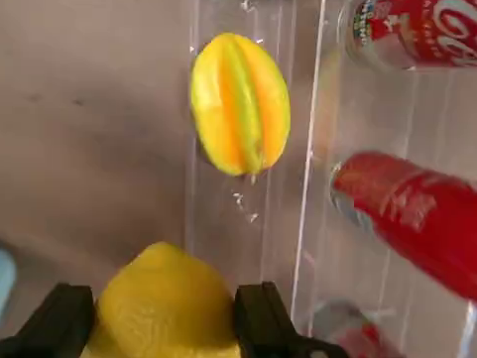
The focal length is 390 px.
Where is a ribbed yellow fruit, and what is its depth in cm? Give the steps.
Pixel: (241, 105)
Edge pixels: (239, 35), (239, 175)
Span in the image = 175 - 35 = 140 px
Actual span: about 10.0 cm
Depth = focal length * actual span / span in the image = 390 * 10.0 / 140 = 27.9 cm
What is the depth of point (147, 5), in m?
0.293
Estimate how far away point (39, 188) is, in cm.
31.5
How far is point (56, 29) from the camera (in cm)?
28.8
